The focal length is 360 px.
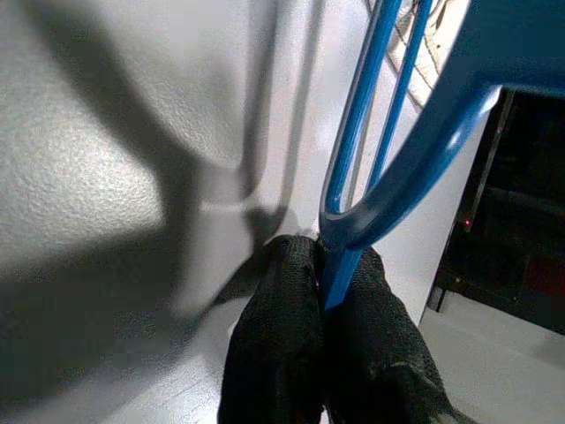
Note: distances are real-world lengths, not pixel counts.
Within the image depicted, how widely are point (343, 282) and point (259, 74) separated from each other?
5.4 cm

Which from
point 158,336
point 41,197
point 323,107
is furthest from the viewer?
point 323,107

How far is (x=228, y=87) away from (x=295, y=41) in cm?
2.9

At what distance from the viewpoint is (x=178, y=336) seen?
0.290 feet

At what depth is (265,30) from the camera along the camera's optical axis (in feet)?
0.278

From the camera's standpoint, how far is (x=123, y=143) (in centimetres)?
6.3

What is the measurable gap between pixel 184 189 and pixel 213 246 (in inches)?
0.67

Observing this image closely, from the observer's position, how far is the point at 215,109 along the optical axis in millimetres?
77

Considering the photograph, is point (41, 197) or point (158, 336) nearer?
point (41, 197)

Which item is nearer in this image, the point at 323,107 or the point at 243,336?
the point at 243,336

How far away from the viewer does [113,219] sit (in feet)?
0.214

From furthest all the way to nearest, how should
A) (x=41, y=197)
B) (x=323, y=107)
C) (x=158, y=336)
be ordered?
(x=323, y=107) → (x=158, y=336) → (x=41, y=197)

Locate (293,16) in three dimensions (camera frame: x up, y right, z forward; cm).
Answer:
(5.0, 0.3, 9.3)

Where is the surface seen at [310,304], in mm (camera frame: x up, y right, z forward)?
(-18, 5, 65)

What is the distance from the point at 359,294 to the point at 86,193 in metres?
0.051

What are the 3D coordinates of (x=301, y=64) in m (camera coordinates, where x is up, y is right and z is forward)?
(0.040, 0.006, 0.101)

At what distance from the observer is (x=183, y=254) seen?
0.079 m

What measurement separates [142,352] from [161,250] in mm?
26

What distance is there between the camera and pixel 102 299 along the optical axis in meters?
0.068

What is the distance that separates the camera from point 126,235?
6.8cm

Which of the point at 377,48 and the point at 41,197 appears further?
the point at 377,48

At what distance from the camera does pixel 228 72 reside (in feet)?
0.255
